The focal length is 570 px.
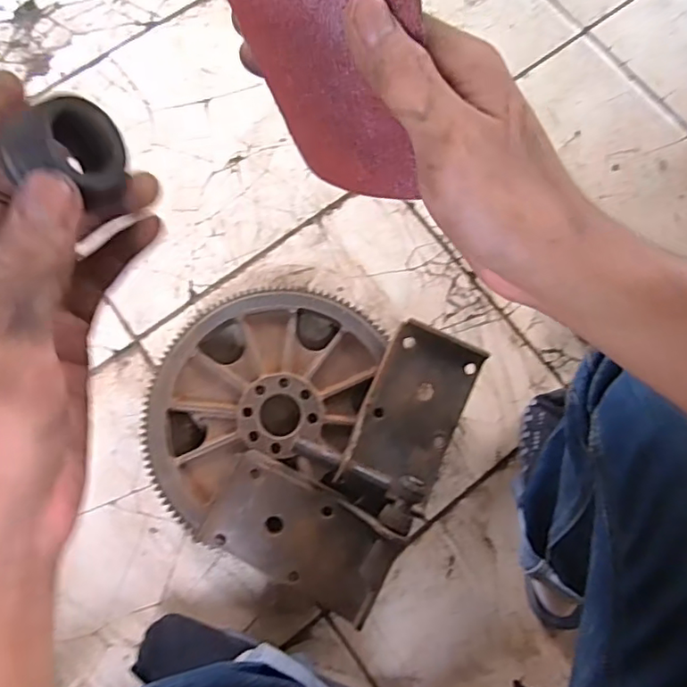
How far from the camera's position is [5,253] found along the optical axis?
151mm

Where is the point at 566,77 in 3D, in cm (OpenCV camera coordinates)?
(32.2, -38.5, 81.3)

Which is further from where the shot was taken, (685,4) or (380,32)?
(685,4)

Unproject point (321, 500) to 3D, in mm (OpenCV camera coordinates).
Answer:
(-24, 171, 638)

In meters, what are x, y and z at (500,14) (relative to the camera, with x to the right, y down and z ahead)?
(0.238, -0.498, 0.851)

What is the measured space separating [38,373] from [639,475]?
31.1 cm

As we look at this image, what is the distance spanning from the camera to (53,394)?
0.162m

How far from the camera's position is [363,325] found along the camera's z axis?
0.702 metres

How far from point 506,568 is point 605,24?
788mm

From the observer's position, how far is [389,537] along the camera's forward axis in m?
0.598

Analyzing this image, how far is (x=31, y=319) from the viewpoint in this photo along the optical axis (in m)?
0.153

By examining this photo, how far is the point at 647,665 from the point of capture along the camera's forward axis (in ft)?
1.170

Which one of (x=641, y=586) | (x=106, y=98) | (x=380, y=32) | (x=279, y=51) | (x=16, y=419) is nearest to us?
(x=16, y=419)

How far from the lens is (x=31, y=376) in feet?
0.506

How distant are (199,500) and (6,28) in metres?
0.760

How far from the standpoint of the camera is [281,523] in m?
0.629

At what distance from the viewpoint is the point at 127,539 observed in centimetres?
68.7

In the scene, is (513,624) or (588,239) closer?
(588,239)

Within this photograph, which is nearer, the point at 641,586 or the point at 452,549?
the point at 641,586

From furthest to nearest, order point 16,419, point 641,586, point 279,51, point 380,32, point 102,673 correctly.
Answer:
1. point 102,673
2. point 641,586
3. point 279,51
4. point 380,32
5. point 16,419

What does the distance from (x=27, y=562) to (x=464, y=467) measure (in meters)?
0.593

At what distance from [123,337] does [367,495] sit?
0.371 meters

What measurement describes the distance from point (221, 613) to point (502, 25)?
35.01 inches
